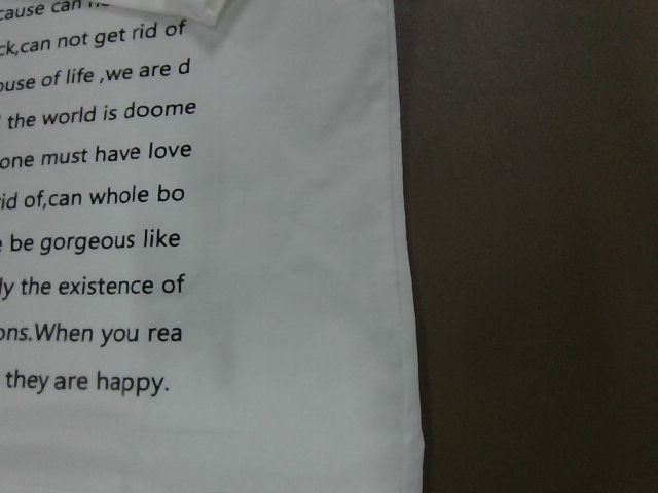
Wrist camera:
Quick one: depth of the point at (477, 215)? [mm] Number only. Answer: 205
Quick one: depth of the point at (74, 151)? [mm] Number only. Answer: 245
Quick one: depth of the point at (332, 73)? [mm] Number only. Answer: 226
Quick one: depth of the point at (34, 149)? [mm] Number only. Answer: 249
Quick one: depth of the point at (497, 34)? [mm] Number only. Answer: 218
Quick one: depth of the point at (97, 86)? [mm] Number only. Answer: 249
